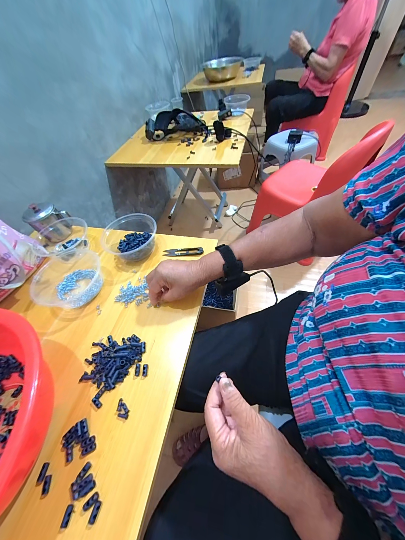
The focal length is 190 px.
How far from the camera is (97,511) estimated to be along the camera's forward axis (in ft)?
0.79

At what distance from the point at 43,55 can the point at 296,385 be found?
41.03 inches

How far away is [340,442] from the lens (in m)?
0.20

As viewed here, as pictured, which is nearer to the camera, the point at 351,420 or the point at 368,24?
the point at 351,420

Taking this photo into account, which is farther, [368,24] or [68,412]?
[368,24]

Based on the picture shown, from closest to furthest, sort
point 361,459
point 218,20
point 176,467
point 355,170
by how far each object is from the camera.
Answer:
point 361,459
point 176,467
point 355,170
point 218,20

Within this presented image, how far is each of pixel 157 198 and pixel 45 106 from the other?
68.8 centimetres

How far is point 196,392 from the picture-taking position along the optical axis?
0.33 meters

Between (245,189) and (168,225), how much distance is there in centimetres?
66.8

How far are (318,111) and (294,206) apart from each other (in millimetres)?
1047

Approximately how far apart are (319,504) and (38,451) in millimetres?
360

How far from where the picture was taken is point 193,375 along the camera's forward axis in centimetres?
33.3

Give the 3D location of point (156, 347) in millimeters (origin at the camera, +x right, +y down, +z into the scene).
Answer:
(-85, 144, 349)

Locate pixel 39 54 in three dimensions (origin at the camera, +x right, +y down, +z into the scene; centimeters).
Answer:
(-47.4, -62.8, 54.8)

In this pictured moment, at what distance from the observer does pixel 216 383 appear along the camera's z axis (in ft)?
0.83

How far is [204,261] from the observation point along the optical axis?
0.35 meters

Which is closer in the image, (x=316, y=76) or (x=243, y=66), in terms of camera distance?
(x=316, y=76)

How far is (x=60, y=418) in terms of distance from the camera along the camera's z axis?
0.991 feet

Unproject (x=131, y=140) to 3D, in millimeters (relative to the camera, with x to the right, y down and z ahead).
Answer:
(-348, -631, 921)

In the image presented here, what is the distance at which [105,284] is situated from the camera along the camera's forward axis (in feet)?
1.47

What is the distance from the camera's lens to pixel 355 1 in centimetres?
100.8

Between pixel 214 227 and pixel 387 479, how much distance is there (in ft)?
3.89

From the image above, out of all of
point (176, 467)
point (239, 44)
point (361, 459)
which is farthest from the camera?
point (239, 44)
